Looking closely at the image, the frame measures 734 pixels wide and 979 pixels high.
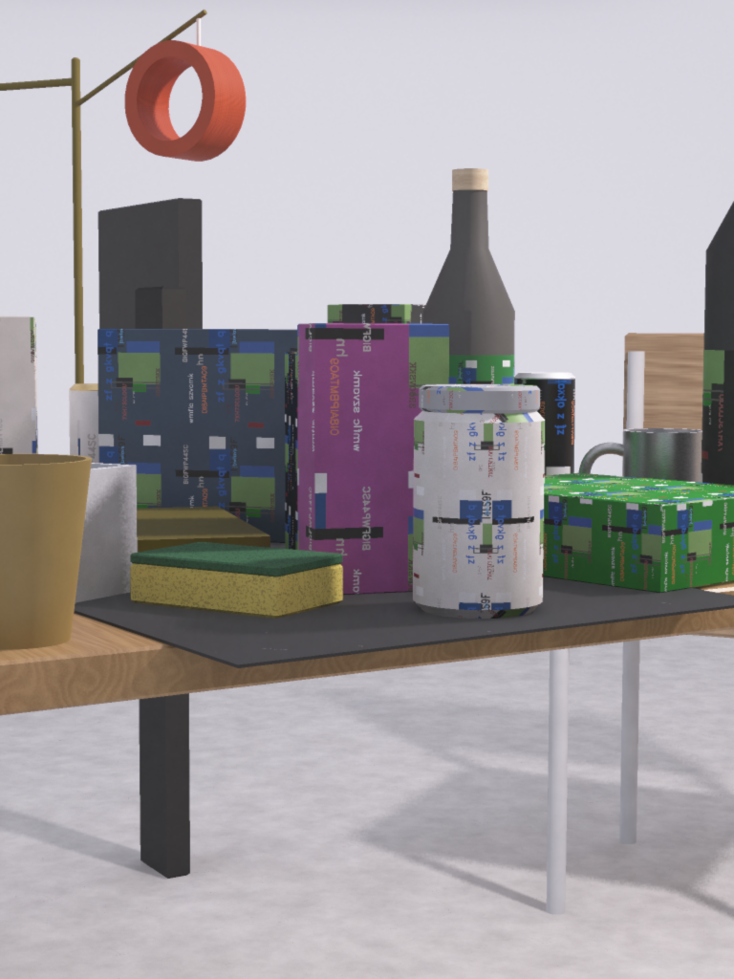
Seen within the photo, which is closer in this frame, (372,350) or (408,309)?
(372,350)

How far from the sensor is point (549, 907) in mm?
2473

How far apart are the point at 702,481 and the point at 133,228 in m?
3.38

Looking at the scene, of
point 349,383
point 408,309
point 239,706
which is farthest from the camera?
point 239,706

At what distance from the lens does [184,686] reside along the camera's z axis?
0.91 metres

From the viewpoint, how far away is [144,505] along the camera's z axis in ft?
4.48

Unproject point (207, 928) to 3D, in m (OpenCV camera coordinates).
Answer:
(-0.227, 0.627, 2.406)

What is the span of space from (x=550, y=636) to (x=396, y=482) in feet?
0.45

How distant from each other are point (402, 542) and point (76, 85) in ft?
2.59

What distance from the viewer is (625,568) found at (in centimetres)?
109.7

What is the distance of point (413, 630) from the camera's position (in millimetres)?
939

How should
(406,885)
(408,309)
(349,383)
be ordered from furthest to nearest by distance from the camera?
(406,885) → (408,309) → (349,383)

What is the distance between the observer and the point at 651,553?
108.0cm

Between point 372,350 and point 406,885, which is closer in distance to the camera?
point 372,350

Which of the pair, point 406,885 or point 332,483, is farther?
point 406,885

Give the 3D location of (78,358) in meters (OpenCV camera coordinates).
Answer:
(-0.288, -0.131, 1.684)

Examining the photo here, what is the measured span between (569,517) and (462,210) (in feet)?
1.16

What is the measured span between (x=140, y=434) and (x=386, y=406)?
356mm

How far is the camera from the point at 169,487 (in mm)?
1358

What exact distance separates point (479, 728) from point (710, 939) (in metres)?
1.30

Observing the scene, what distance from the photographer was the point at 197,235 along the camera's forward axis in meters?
4.30

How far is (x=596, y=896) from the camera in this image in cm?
255.0

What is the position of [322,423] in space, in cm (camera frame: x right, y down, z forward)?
(-2.8, -4.1, 105.2)
